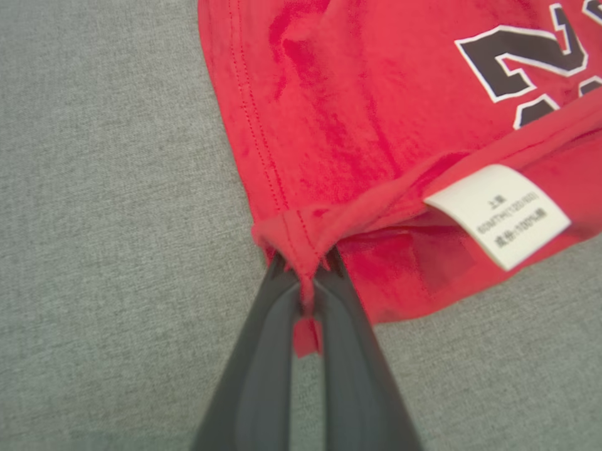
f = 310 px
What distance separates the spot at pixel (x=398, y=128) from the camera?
Approx. 14.6 cm
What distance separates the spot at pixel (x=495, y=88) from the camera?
Approx. 15.6 cm
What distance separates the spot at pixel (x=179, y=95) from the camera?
Approx. 14.4 cm
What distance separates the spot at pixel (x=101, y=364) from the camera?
Approx. 11.5 cm
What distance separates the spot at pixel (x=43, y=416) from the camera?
Approx. 11.0 cm
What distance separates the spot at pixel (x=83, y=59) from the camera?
Approx. 14.9 cm
